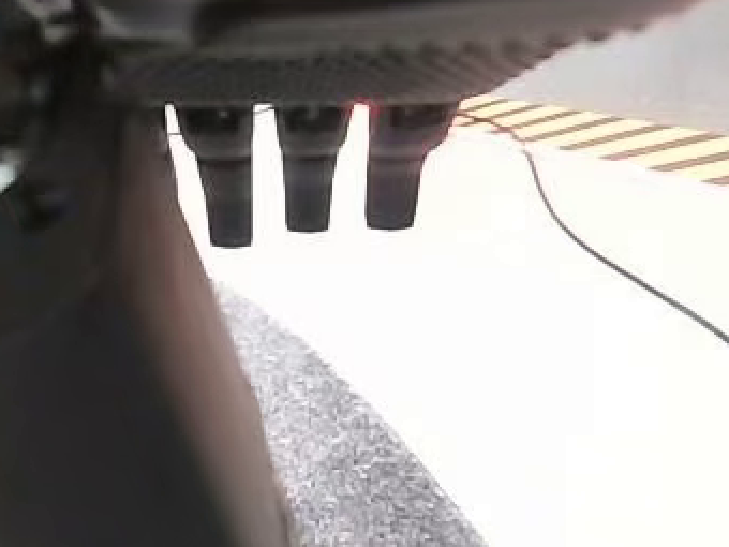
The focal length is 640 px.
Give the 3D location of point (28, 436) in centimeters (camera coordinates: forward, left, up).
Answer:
(6.0, 3.4, -1.6)

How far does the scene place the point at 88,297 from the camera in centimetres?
6.0

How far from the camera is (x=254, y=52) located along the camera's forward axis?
0.058 metres

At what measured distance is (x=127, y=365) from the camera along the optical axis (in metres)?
0.064

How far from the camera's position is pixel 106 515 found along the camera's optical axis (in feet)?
0.221

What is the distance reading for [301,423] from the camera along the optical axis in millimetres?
517

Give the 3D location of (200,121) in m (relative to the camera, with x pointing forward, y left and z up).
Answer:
(0.109, 0.029, 0.027)

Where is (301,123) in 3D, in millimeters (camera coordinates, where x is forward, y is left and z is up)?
(112, 11, 26)

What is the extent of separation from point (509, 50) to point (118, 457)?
0.057 metres

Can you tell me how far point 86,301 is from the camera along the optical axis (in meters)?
0.060

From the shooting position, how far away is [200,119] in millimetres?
108

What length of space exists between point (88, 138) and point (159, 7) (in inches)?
0.54

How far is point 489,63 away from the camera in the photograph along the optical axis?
68 mm

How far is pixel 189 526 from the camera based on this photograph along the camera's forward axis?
2.90 inches
